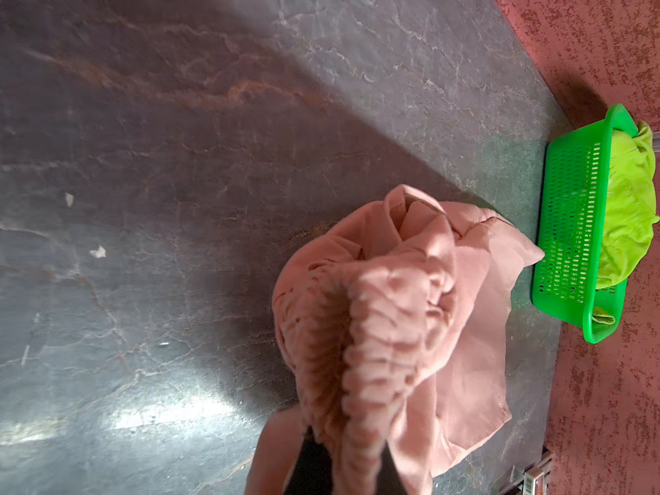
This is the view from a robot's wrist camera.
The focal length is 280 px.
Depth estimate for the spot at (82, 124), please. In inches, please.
about 6.1 in

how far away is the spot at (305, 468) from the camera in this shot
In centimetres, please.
about 6.4 cm

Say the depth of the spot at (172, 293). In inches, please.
about 7.3 in

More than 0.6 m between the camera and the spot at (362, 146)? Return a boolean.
false

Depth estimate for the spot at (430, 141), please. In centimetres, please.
about 31.9 cm

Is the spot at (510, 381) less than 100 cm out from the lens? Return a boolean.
true

